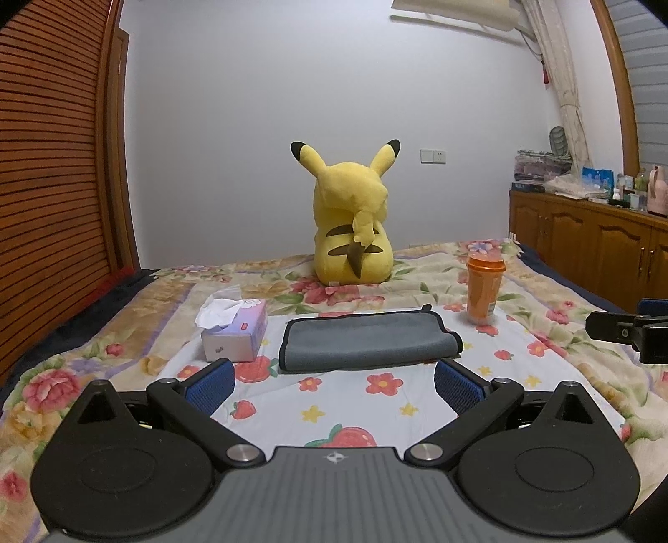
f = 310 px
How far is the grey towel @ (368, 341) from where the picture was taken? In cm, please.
Somewhere near 51.9 cm.
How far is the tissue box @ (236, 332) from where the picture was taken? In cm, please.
Somewhere near 48.0 cm.
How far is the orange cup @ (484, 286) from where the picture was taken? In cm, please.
Somewhere near 55.1 cm.
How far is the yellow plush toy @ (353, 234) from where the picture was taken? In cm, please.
Somewhere near 84.2 cm.
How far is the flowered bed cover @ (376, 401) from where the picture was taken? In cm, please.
Somewhere near 39.3 cm.
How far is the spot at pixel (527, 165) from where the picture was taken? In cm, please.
Somewhere near 161.1 cm.
